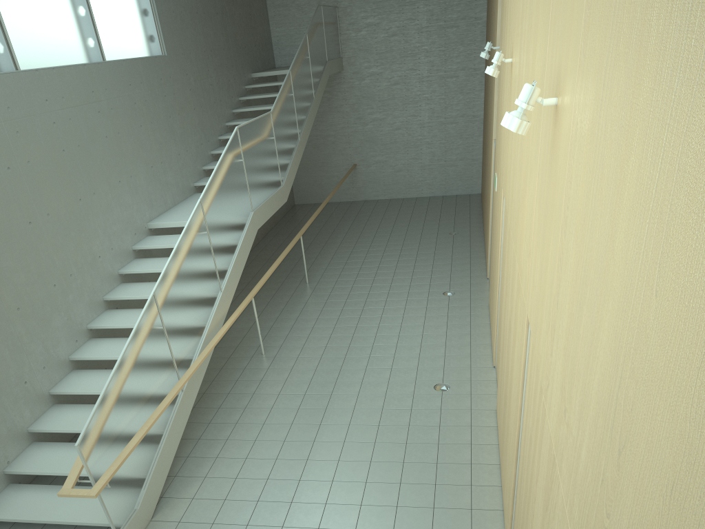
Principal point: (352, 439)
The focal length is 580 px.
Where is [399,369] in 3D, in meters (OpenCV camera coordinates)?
(0.59, -0.87, 7.26)

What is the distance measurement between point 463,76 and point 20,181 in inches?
420

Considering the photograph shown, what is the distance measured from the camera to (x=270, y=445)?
20.1ft

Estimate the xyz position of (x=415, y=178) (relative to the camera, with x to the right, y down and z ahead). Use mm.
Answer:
(1537, -6381, 14274)

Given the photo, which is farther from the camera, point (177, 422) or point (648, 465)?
point (177, 422)

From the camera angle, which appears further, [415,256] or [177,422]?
[415,256]

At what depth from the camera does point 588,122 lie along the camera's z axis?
1.76 metres

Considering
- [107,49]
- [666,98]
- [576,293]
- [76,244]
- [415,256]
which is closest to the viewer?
[666,98]

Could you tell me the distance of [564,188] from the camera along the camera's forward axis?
2163 mm

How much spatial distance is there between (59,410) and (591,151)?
5903mm

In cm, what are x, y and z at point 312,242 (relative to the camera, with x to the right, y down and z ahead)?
(-82, -410, 1216)

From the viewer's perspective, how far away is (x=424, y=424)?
620 cm

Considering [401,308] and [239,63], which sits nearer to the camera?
[401,308]

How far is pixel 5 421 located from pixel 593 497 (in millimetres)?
5707

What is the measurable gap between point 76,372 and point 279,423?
2343 millimetres

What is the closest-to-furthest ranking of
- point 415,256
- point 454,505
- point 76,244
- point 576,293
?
point 576,293 → point 454,505 → point 76,244 → point 415,256

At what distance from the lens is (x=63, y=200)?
253 inches

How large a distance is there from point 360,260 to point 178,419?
20.4 feet

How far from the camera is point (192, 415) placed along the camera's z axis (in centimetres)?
681

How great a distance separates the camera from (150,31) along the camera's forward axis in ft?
26.8

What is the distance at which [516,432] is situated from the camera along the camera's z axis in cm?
392

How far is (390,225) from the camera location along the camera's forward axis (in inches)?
498

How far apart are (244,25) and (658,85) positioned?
13031 millimetres
